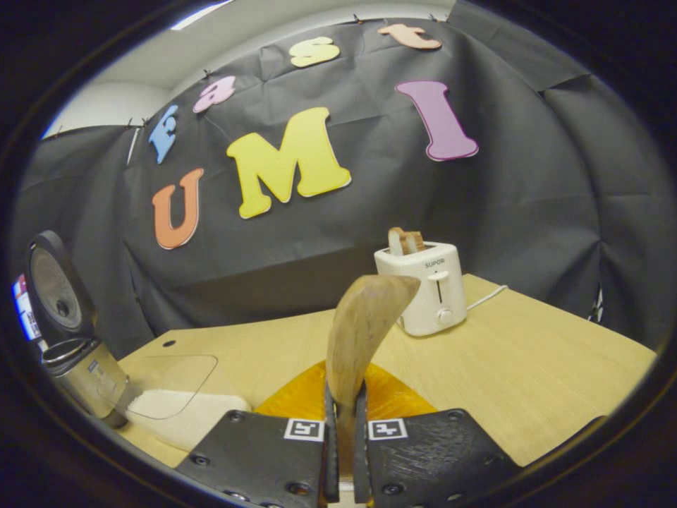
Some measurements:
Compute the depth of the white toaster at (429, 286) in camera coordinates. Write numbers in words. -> Thirty-six centimetres
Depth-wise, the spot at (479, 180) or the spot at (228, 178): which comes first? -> The spot at (479, 180)
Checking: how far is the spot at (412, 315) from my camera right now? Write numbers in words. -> Thirty-eight centimetres
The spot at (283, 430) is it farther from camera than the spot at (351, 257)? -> No
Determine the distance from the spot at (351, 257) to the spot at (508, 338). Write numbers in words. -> Forty-four centimetres
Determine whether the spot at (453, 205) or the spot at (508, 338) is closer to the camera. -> The spot at (508, 338)
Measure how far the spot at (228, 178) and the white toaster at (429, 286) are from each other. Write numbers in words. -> Sixty-nine centimetres
